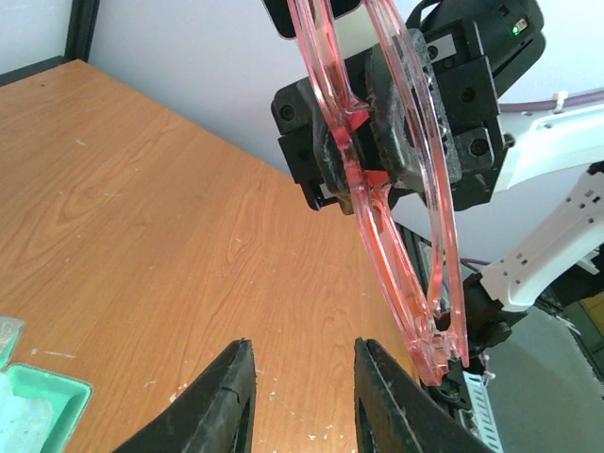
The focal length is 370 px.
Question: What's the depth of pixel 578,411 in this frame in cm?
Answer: approx. 68.9 centimeters

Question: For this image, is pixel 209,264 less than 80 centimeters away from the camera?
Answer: yes

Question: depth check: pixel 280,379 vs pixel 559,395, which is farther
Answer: pixel 559,395

